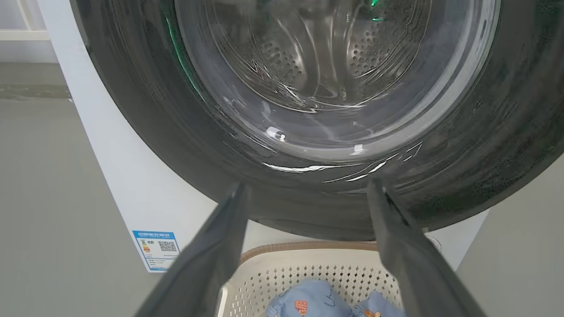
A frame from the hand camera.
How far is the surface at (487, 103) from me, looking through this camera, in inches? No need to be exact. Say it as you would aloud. Eleven inches.
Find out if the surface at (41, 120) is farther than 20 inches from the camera Yep.
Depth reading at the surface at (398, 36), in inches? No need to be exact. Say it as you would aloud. Thirteen inches.
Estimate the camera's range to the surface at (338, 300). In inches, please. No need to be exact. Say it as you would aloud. Eighteen inches.
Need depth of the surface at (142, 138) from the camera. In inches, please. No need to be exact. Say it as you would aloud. Fourteen inches.
